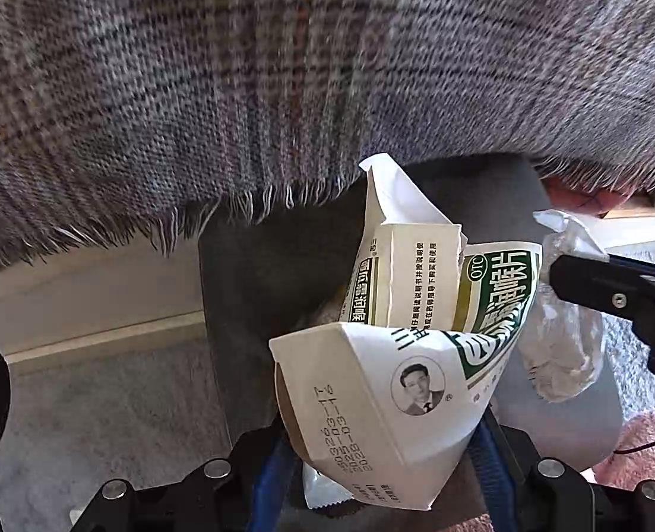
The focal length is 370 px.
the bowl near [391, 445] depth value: not in view
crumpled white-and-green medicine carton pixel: [385, 388]
